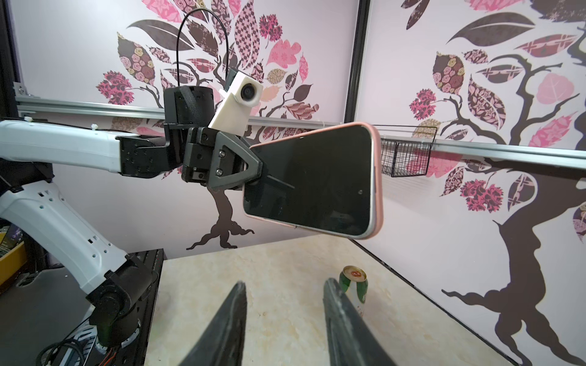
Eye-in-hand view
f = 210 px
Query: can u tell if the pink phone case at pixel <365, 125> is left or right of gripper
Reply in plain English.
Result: Pretty sure it's right.
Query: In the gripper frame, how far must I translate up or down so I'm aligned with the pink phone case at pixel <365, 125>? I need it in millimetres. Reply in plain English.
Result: Move 56 millimeters up.
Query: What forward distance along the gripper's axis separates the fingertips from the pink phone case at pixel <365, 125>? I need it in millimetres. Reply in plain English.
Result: Still 70 millimeters.
